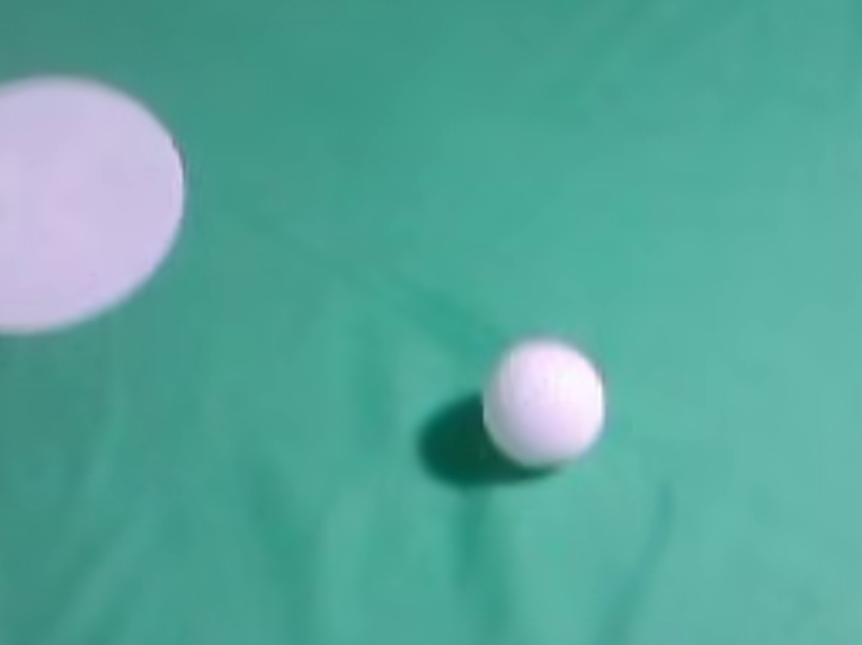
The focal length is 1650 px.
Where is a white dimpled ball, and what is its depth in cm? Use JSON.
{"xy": [545, 410], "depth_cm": 53.6}
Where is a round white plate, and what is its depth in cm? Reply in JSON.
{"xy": [35, 200], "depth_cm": 67.1}
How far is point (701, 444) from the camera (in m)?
0.560
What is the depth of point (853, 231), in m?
0.602
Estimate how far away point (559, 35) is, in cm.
68.8
